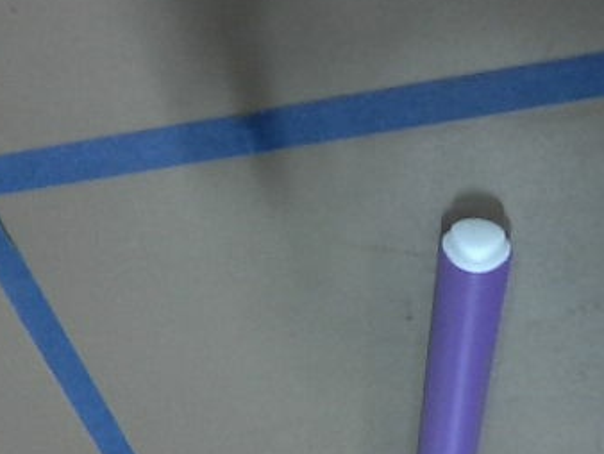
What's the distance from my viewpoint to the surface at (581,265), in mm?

~186 mm

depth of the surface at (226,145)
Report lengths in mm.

~185 mm

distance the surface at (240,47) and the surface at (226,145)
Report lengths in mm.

~24 mm

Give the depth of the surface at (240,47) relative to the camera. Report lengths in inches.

~6.8 in

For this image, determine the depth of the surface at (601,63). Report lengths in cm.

~15.9 cm

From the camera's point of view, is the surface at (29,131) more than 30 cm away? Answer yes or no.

no

